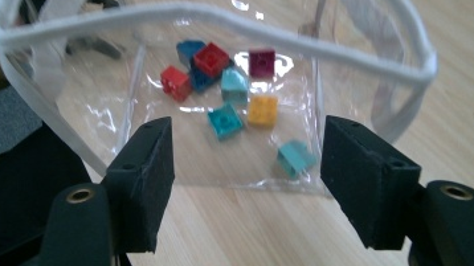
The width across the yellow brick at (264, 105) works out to 3 cm.
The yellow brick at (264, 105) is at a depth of 33 cm.
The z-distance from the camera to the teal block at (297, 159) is 29 cm.
